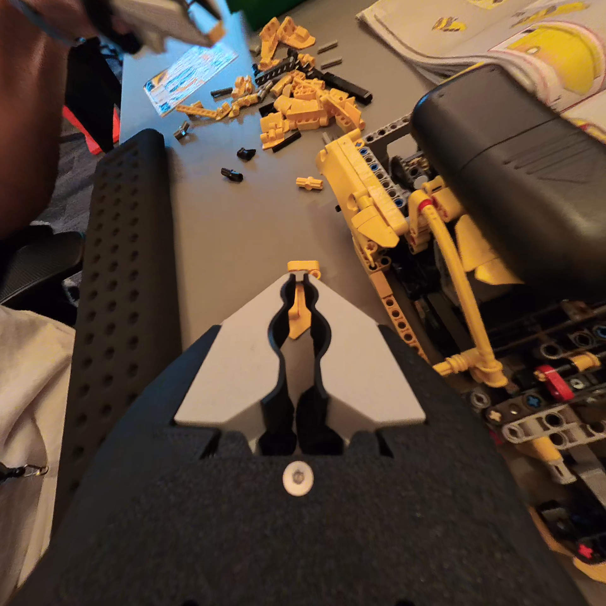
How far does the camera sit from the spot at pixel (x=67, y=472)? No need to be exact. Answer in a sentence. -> The spot at pixel (x=67, y=472) lies at roughly 7in from the camera.
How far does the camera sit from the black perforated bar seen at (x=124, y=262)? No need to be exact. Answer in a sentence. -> The black perforated bar seen at (x=124, y=262) lies at roughly 9in from the camera.
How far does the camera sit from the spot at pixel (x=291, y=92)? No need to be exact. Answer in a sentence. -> The spot at pixel (x=291, y=92) lies at roughly 11in from the camera.
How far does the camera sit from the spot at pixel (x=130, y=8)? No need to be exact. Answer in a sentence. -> The spot at pixel (x=130, y=8) lies at roughly 7in from the camera.
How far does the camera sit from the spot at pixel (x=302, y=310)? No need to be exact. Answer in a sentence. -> The spot at pixel (x=302, y=310) lies at roughly 7in from the camera.
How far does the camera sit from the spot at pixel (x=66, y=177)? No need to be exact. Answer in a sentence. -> The spot at pixel (x=66, y=177) lies at roughly 78in from the camera.
